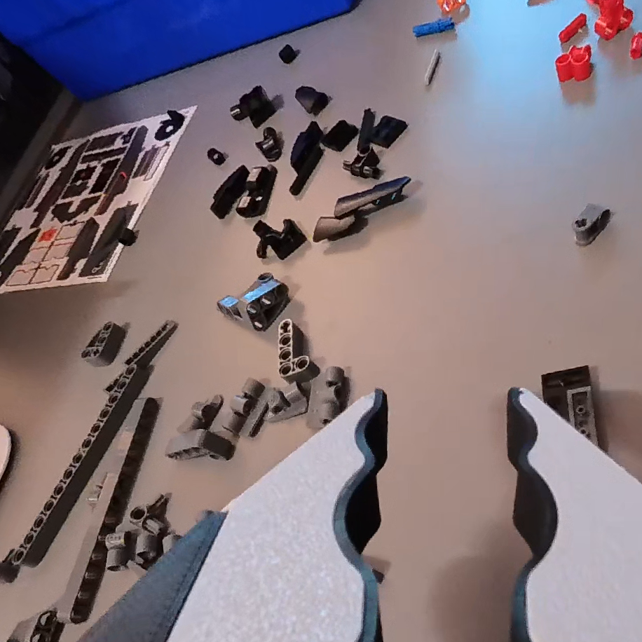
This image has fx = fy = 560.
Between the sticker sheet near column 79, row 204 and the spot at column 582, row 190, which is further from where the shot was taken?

Farther: the sticker sheet near column 79, row 204

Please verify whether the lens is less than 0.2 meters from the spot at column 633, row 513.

Yes

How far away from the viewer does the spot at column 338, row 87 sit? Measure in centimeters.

37.5 centimeters or so.

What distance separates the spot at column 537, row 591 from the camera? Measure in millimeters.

Somewhere near 67 millimeters.

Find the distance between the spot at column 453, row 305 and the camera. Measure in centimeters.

It's roughly 22.9 centimeters from the lens.

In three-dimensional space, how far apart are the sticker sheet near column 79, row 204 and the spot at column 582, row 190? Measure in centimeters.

roughly 35.8 centimeters

